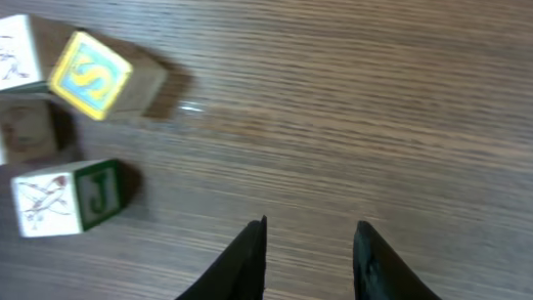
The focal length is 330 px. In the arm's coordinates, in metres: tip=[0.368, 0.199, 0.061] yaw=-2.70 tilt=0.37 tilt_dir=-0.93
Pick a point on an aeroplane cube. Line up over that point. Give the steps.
Aeroplane cube: at (28, 38)
Where the gripper would land: (321, 175)
Offset right in the image ≈ -0.129 m
Offset up in the image ≈ 0.064 m
Image right, in the arm's axes = (cos(yaw), sin(yaw)) = (cos(-2.70), sin(-2.70)) = (-0.904, -0.427)
Image up, in the arm's axes = (-sin(yaw), cos(yaw)) = (0.427, -0.904)
Move = offset right × image right + offset up × image up = -0.129 × (-0.904, -0.427) + 0.064 × (0.427, -0.904) = (0.144, -0.003) m
New position = tip + move = (0.368, 0.199) + (0.144, -0.003) = (0.512, 0.196) m
Length of the move = √(0.144² + (-0.003)²) = 0.144 m
Already lined up (within 0.02 m)? 0.144 ≥ 0.02, so no
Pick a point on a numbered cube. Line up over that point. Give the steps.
Numbered cube: at (65, 196)
Where the gripper would land: (321, 175)
Offset right in the image ≈ -0.115 m
Offset up in the image ≈ -0.007 m
Image right, in the arm's axes = (cos(yaw), sin(yaw)) = (cos(-2.70), sin(-2.70)) = (-0.904, -0.427)
Image up, in the arm's axes = (-sin(yaw), cos(yaw)) = (0.427, -0.904)
Move = offset right × image right + offset up × image up = -0.115 × (-0.904, -0.427) + (-0.007) × (0.427, -0.904) = (0.101, 0.055) m
New position = tip + move = (0.368, 0.199) + (0.101, 0.055) = (0.469, 0.254) m
Length of the move = √(0.101² + 0.055²) = 0.115 m
Already lined up (within 0.02 m)? 0.115 ≥ 0.02, so no
